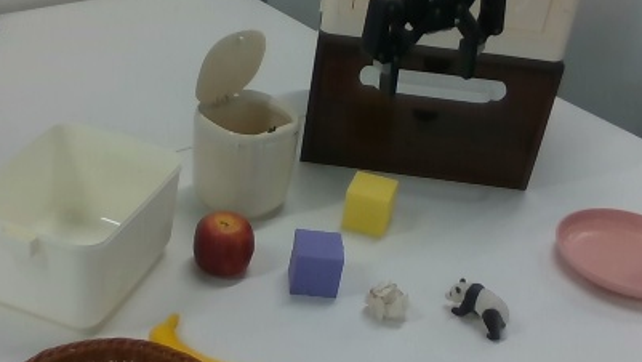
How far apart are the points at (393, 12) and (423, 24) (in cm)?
3.7
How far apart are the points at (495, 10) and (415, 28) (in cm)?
9.4
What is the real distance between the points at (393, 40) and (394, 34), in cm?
0.7
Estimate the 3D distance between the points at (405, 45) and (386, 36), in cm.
2.7
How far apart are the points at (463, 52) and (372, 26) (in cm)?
12.3
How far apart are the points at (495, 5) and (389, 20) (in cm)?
12.1
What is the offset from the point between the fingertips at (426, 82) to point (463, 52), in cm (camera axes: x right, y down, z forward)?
3.8, -3.1, 0.2
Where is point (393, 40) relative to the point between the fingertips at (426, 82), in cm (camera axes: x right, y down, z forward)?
-4.0, -3.5, -3.8
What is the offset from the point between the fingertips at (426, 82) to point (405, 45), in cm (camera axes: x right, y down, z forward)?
-3.0, -2.8, -5.4
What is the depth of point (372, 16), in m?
0.92
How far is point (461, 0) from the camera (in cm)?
92.8
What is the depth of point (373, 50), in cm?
92.9
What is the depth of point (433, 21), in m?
0.93
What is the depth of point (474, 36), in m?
0.97
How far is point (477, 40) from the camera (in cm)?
97.2
